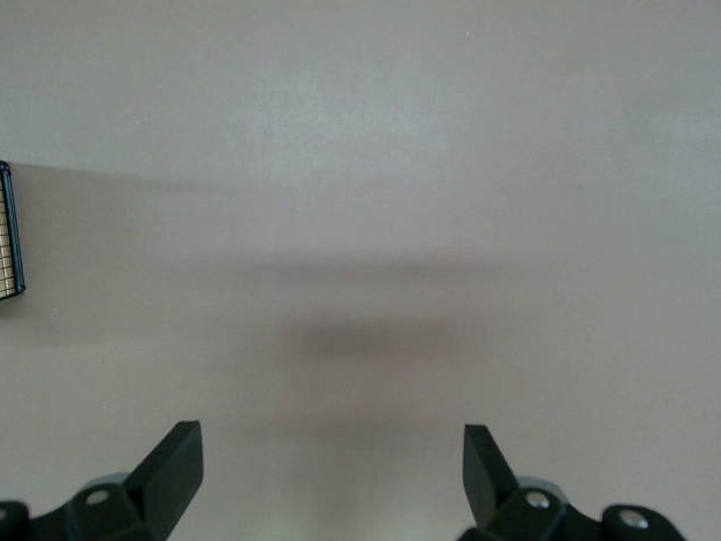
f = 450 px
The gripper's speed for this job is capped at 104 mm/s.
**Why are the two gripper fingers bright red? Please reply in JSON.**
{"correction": "The two gripper fingers are black, not bright red."}

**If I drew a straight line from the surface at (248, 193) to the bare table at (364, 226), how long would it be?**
About 143mm.

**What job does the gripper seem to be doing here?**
No clear task can be made out, as the open gripper is just held over a mostly empty surface.

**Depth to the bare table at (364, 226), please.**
About 538mm.

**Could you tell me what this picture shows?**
Two dark gripper fingers reach in over a plain, pale grey surface with soft shadows, and part of a black-rimmed object with a grid pattern shows at the left edge.

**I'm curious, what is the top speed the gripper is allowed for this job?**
The gripper is allowed a top speed of 104 mm/s.

